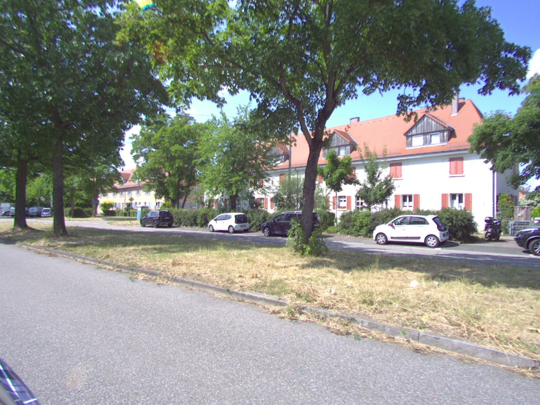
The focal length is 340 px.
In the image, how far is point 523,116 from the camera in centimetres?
1565

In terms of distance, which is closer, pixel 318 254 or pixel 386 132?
pixel 318 254

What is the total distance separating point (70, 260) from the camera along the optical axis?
32.6 ft

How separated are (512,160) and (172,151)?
2869 cm

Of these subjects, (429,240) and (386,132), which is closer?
(429,240)

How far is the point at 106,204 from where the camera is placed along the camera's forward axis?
79146mm

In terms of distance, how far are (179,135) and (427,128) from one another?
2546 centimetres

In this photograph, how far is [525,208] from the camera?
78.4 ft

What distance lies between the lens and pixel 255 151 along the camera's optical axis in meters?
30.7

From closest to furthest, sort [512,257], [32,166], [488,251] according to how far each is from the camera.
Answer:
[512,257] < [488,251] < [32,166]

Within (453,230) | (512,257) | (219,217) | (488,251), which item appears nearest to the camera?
(512,257)

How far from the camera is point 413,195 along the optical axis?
97.3 feet

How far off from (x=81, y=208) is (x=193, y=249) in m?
64.4

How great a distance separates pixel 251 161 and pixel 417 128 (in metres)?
14.9

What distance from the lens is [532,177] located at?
1907cm

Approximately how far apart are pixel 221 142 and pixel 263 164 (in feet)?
13.7

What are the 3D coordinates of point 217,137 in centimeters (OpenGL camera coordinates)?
(-429, 517, -2793)

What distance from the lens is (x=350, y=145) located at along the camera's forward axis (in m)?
35.4

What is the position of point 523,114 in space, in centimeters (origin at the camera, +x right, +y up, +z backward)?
(1165, 393, -1559)

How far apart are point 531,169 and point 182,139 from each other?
32.4 metres

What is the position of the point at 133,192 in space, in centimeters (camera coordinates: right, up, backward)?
(-2956, 216, -7418)

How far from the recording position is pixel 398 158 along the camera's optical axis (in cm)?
3023

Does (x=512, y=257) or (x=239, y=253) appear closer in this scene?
(x=239, y=253)
